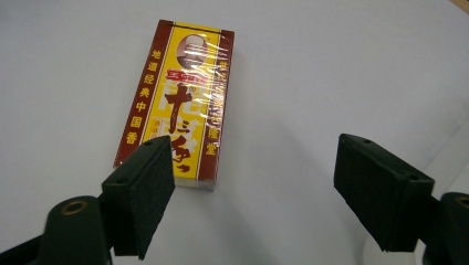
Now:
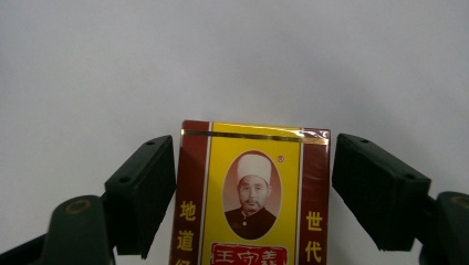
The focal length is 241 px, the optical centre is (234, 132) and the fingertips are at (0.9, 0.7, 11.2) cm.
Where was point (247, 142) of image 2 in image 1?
[192, 31]
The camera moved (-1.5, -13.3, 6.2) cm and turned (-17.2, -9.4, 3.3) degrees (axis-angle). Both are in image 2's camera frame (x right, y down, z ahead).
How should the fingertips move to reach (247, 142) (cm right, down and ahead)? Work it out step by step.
Same point in image 1: (192, 31)
Lens distortion: small
Without the rotation = (192, 31) rotated by (17.2, 9.4, -3.3) degrees = (219, -64)
Parallax in y = -64 - 142 = -206 px
Pixels from centre = -64 - 132 = -196 px
Depth = (focal length * move down - pixels from centre * move ahead) / parallax = (241 * (-13.3) - (-196) * 6.2) / (-206) = (-3205.3 - (-1215.2)) / (-206) = -1990.1 / (-206) = 9.7 cm
Right of the camera = (x - centre x) * depth / focal length = (247 - 234) * 9.7 / 241 = 0.5 cm
Down from the camera = (y - centre y) * depth / focal length = (142 - 132) * 9.7 / 241 = 0.4 cm
From the fingertips = (right, down, depth) - fingertips = (0.5, 0.4, 9.7) - (0.9, 0.7, 11.2) = (-0.4, -0.3, -1.5) cm
Between the fingers? yes
